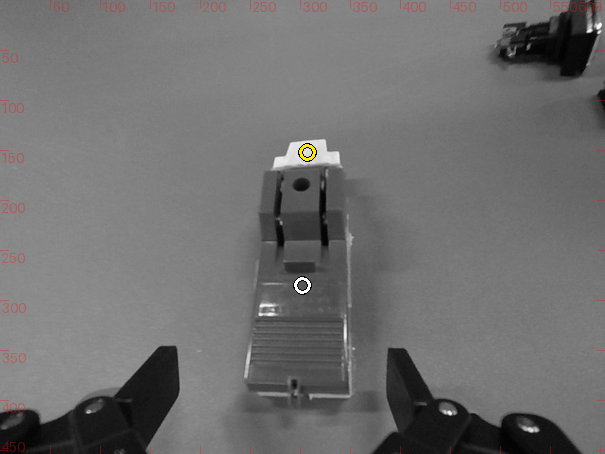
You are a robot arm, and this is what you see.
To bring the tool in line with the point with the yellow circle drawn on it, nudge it right.
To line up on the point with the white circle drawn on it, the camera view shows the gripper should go up.
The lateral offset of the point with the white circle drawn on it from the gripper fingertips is 0.9 cm right.
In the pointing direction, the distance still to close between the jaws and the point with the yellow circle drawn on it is 5.2 cm.
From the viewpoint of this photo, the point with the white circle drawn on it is 16.8 cm away.
